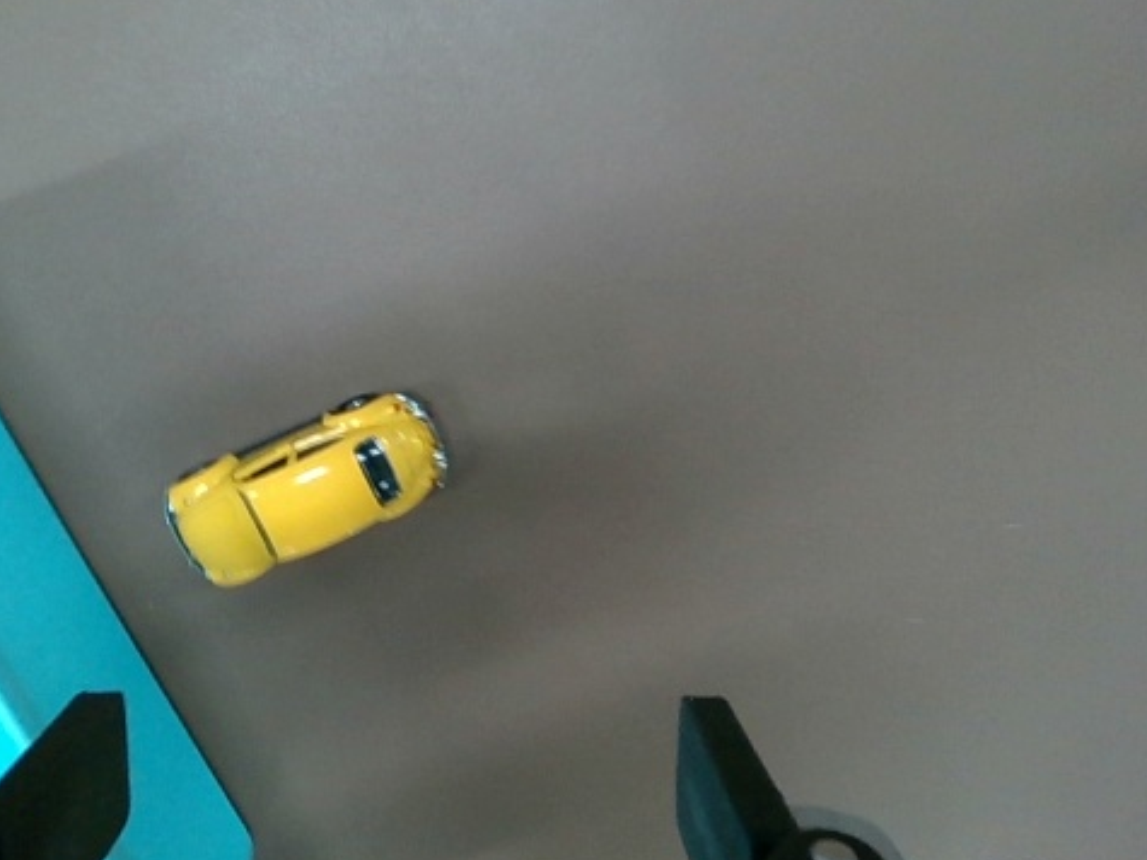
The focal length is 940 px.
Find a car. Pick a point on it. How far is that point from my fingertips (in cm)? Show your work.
Where the fingertips would meet: at (407, 717), depth ≈ 16.4 cm
Car: at (305, 489), depth ≈ 34.2 cm
Ahead = object depth - fingertip depth = 34.2 - 16.4 = 17.8 cm
Right of the fingertips ≈ -4.8 cm
Down from the fingertips ≈ -1.6 cm
Straight-line distance = √(ahead² + right² + down²) = √(17.8² + (-4.8)² + (-1.6)²) = 18.5 cm
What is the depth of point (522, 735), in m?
0.40
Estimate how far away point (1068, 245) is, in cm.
36.5
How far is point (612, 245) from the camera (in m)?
0.36
